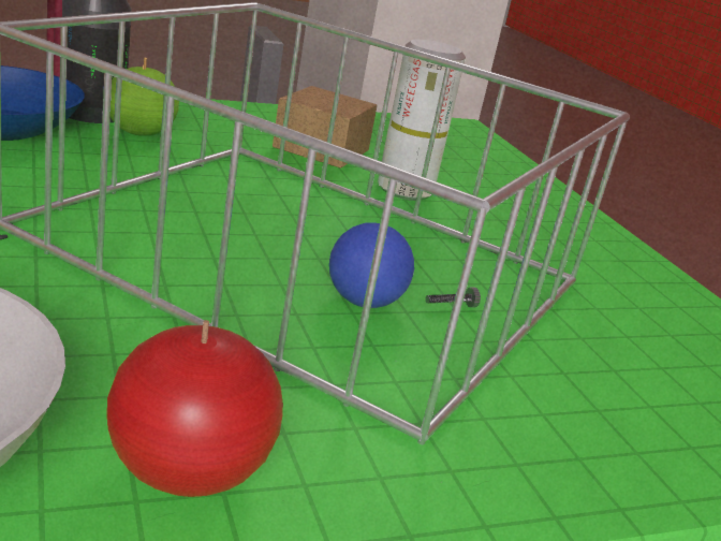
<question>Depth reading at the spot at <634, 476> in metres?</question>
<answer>0.451</answer>
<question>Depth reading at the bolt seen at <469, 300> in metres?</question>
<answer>0.587</answer>
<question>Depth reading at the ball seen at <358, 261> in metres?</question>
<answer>0.531</answer>
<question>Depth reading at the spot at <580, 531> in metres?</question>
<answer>0.404</answer>
